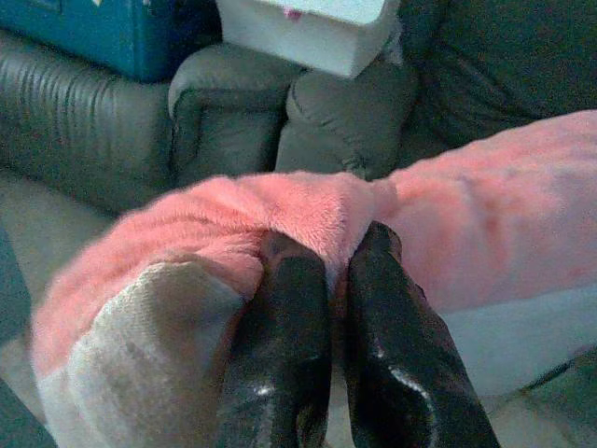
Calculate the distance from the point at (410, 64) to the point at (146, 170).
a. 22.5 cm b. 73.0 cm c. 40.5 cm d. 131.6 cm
b. 73.0 cm
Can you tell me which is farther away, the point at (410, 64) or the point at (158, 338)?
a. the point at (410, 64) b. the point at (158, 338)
a. the point at (410, 64)
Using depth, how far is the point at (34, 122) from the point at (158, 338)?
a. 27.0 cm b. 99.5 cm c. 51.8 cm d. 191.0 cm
b. 99.5 cm
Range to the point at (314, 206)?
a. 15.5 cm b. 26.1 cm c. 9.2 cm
c. 9.2 cm
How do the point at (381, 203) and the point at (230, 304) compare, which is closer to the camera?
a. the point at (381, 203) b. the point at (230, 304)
b. the point at (230, 304)
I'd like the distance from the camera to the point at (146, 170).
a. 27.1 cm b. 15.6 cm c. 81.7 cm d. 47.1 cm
c. 81.7 cm
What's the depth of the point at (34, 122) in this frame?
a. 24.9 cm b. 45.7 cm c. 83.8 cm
c. 83.8 cm
